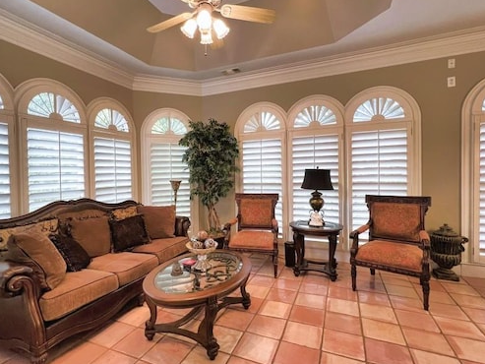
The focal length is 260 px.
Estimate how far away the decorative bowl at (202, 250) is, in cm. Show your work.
Endpoints: (186, 244), (214, 251)
Actual span ≈ 27.2 cm
Span in pixels = √((214 - 186)² + (251 - 244)²) = 29 px
Depth = focal length × actual span / span in pixels = 260 × 27.2 / 29 = 243.9 cm
